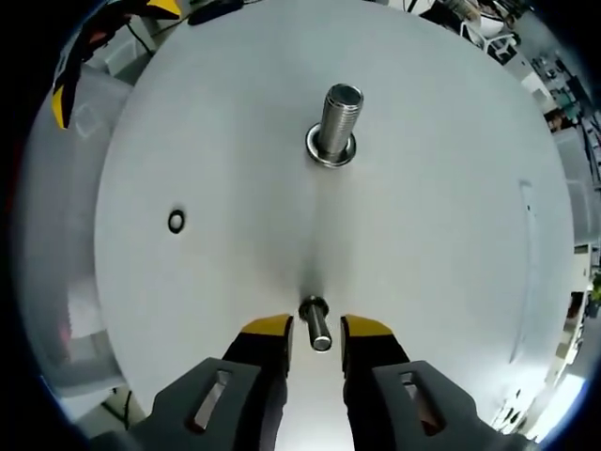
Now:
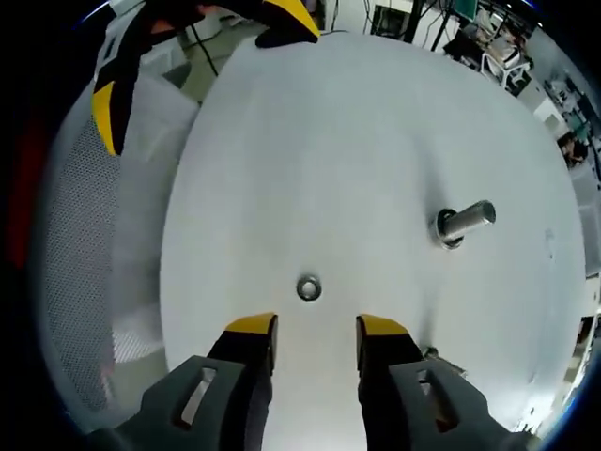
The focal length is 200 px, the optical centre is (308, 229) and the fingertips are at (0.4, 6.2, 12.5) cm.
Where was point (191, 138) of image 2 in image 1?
[123, 118]
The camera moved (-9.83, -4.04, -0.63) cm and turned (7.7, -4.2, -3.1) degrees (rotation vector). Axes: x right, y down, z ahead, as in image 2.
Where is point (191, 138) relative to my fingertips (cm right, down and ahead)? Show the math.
In image 1: (123, 118)
Lens distortion: too large to triangulate
Estimated depth ≈ 19.9 cm
Right of the camera ≈ -14.7 cm
Down from the camera ≈ -11.4 cm
From the fingertips = (right, down, depth) - fingertips = (-14.7, -11.4, 19.9) - (0.4, 6.2, 12.5) = (-15.1, -17.6, 7.4) cm
Between the fingers? no
